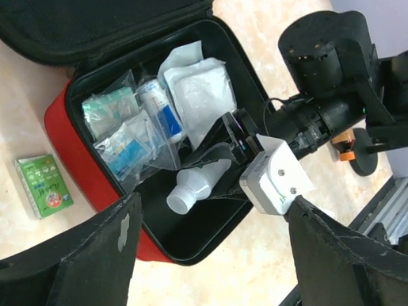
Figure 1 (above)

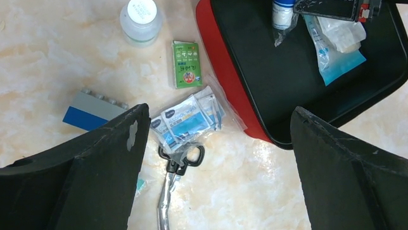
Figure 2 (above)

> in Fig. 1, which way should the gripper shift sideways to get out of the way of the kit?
Right.
